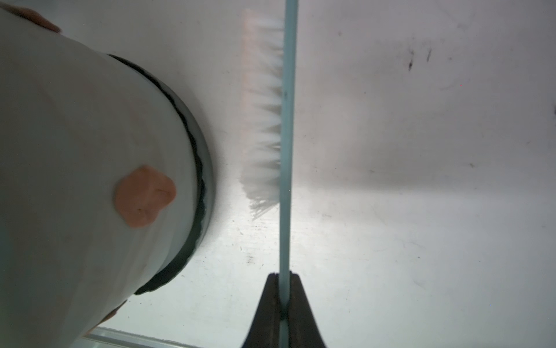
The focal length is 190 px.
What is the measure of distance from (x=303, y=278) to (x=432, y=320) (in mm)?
118

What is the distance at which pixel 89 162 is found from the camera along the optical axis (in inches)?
3.55

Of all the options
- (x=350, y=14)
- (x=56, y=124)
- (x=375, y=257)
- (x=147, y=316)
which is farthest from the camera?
(x=147, y=316)

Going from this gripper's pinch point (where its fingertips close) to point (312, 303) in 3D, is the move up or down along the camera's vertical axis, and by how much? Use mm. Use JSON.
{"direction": "down", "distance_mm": 71}

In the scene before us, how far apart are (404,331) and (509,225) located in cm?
12.3

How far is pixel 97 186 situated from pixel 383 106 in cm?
19.5

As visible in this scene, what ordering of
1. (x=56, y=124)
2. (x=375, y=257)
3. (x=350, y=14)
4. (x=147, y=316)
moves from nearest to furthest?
1. (x=56, y=124)
2. (x=350, y=14)
3. (x=375, y=257)
4. (x=147, y=316)

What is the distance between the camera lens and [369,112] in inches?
6.43

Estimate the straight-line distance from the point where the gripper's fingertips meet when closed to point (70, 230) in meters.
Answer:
0.095

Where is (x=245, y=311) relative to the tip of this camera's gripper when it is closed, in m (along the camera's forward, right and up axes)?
(0.115, -0.037, -0.089)

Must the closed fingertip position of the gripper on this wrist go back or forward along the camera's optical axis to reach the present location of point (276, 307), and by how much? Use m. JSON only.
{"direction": "back", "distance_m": 0.024}

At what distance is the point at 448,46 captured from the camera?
148 mm

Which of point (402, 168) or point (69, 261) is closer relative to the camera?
point (69, 261)

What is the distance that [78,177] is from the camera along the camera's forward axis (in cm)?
8.6

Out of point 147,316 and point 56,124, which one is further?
point 147,316

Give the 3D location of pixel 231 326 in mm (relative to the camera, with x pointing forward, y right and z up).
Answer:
(216, -52, -158)

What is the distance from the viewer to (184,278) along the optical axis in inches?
8.63

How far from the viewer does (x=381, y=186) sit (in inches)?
6.64

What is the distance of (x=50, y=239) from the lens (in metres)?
0.077

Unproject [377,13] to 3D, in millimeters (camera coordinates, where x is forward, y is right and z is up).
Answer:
(154, 78, 118)

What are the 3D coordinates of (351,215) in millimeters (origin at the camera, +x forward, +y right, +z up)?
(176, 66, -35)

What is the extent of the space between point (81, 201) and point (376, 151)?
190 mm

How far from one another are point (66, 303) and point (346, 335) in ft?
0.707

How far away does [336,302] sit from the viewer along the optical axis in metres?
0.190

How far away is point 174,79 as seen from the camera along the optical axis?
0.190 m

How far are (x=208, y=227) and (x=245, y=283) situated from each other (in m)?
0.067

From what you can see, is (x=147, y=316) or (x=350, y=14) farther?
(x=147, y=316)
